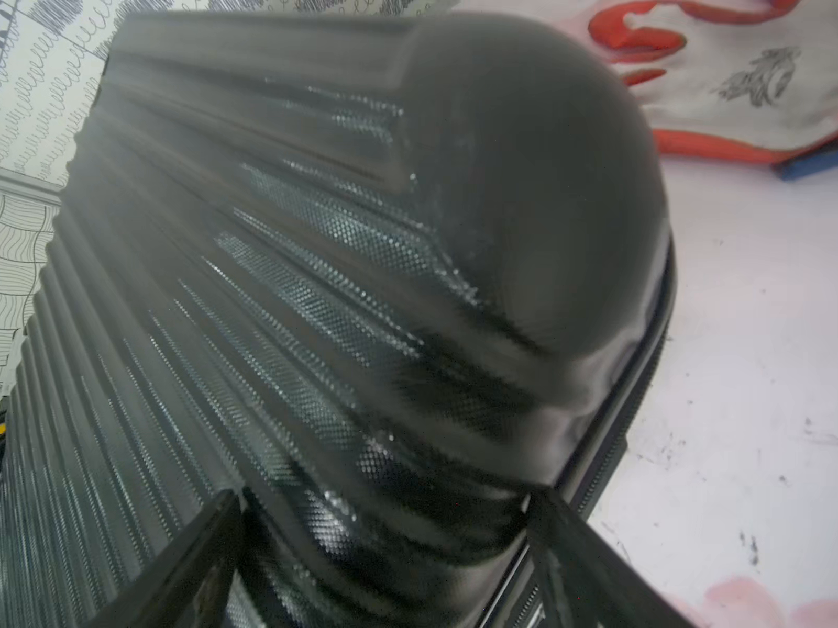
* **fingertips to the suitcase at 354,302 (cm):** 0.6 to the left; 5.4 up; 0.8 forward
